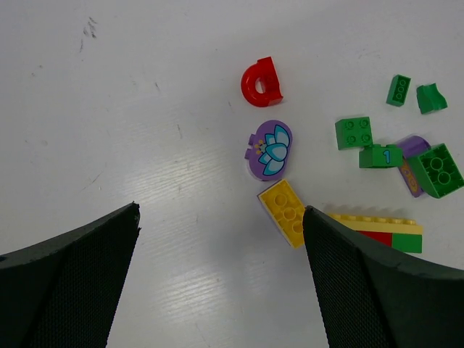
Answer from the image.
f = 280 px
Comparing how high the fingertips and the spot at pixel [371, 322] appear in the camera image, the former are higher.
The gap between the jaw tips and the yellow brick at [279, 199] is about 141mm.
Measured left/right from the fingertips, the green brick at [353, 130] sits 136mm right.
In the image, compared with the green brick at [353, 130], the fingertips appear lower.
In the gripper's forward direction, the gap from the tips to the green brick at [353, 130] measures 153mm.
